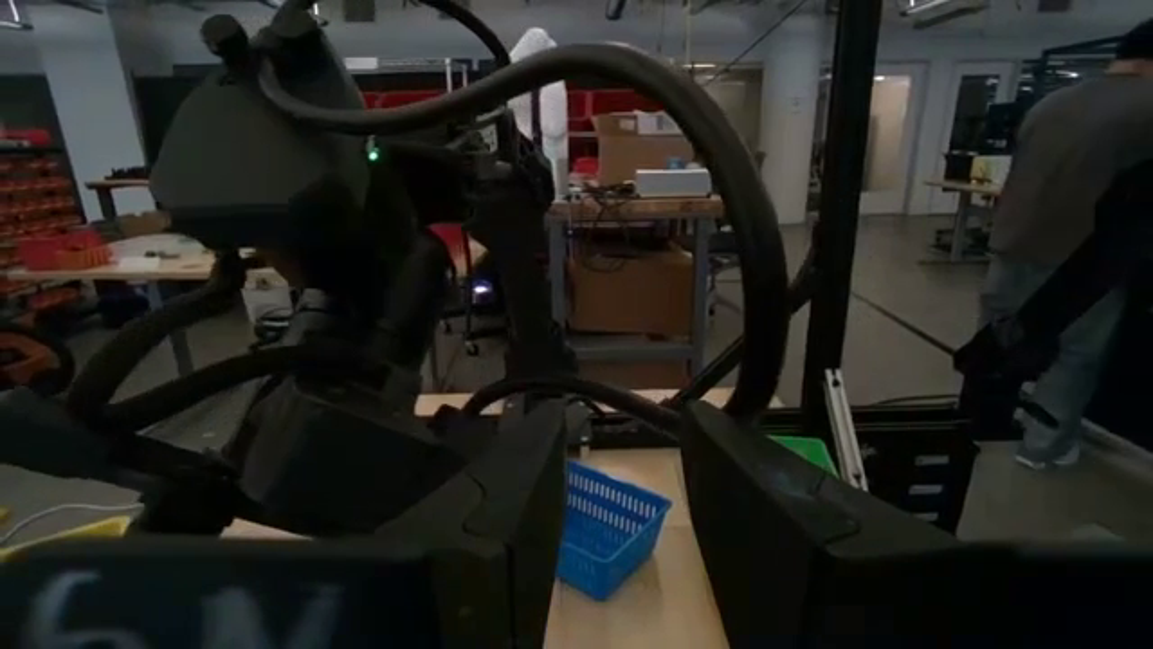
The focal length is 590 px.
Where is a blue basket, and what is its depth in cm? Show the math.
Position in the image: (615, 512)
Edges: (578, 588), (620, 482)
Apparent span = sqrt((620 - 578)^2 + (588 - 482)^2) = 114 px
Actual span: about 11.7 cm
Distance from the camera = focal length * actual span / apparent span = 590 * 11.7 / 114 = 60.6 cm
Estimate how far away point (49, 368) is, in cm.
309.6
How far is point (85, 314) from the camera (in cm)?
375.9
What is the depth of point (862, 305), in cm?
424.0
